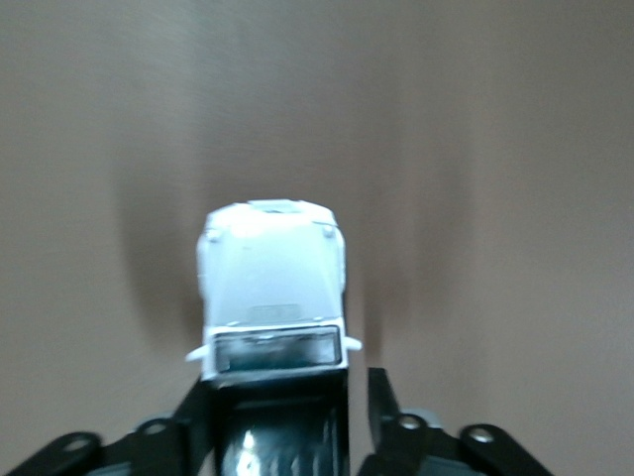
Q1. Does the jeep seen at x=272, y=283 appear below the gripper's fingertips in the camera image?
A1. no

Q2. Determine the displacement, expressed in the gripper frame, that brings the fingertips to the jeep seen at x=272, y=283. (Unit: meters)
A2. left by 0.004m; up by 0.053m; back by 0.041m

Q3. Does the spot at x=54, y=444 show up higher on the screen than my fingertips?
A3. no

